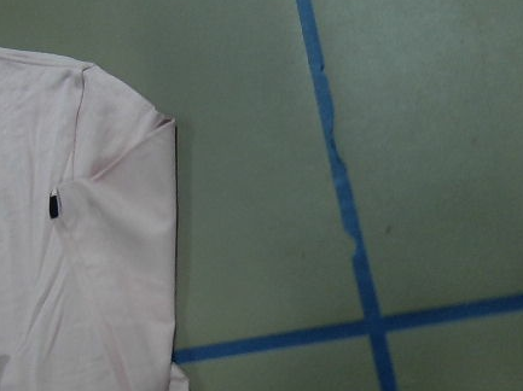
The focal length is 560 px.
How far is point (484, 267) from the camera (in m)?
0.328
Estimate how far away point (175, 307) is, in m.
0.387
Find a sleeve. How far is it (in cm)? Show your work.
Position in the image: (118, 200)
Edges: (117, 80), (117, 381)
Size in pixels = 381 - 80 = 301 px
Physical size ≈ 22.6 cm
Distance = focal length · physical size / size in pixels = 560 · 22.6 / 301 = 42.0 cm
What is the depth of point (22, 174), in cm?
44.8
